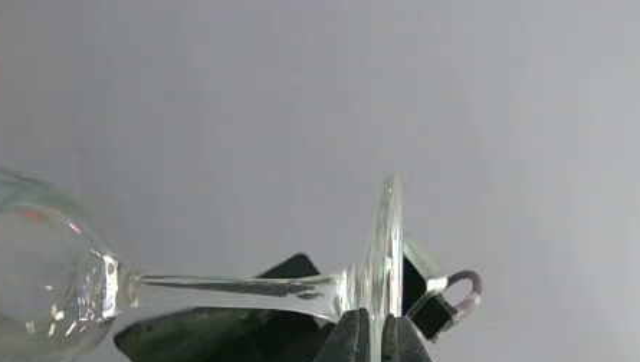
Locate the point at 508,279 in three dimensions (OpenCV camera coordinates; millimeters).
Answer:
(250, 130, 792)

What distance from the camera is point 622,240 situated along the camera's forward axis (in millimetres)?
787

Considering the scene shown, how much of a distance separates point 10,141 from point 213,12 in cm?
28.4

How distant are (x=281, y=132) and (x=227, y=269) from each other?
7.23 inches

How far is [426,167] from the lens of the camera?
2.559ft

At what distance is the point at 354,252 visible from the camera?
31.20 inches

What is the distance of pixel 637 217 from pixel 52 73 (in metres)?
0.751

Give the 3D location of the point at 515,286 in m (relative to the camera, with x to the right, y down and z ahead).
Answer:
(0.260, 0.140, 0.793)

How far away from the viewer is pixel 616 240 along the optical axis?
2.581 feet

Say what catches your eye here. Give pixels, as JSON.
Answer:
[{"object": "bowl", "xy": [19, 290]}]

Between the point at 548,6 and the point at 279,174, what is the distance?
15.41 inches

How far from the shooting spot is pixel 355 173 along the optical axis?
781mm

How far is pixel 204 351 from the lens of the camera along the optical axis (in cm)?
31.0

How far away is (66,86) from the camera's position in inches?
30.43

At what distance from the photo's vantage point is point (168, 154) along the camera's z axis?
77.9 cm
